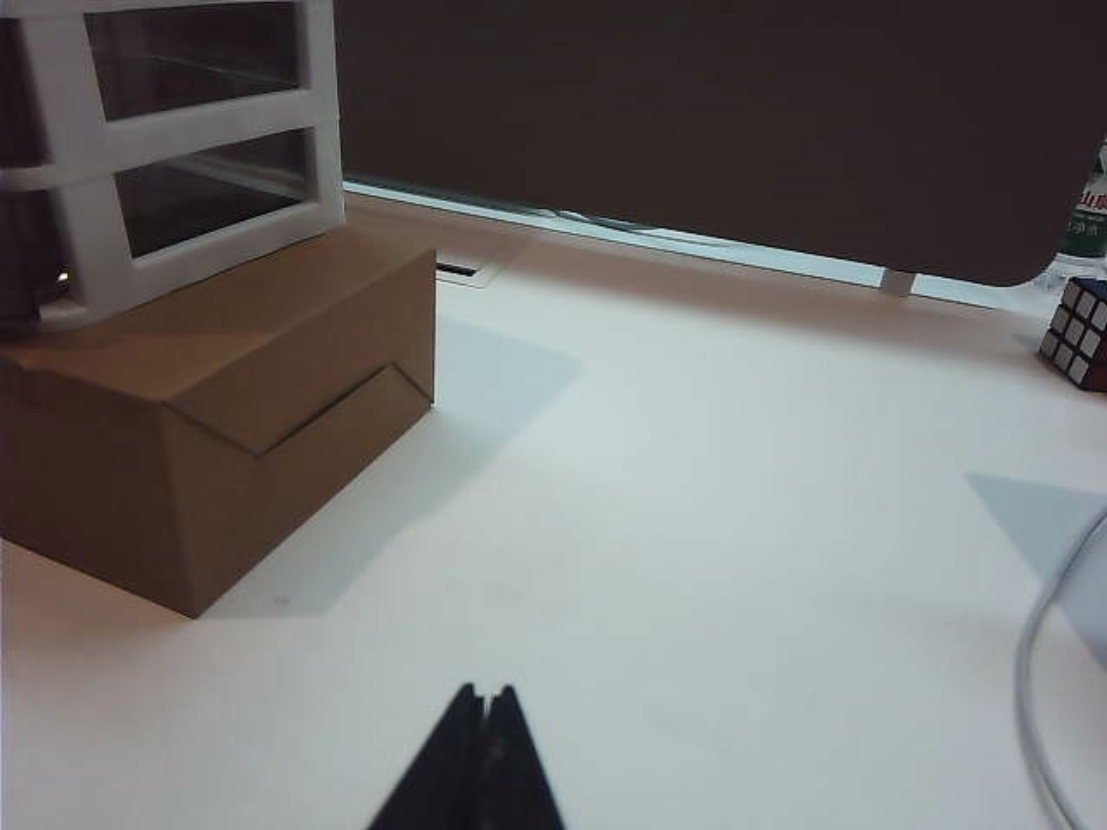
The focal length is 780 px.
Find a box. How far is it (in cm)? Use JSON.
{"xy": [210, 417], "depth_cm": 26.0}
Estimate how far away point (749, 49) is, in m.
0.56
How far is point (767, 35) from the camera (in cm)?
55.5
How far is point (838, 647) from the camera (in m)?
0.30
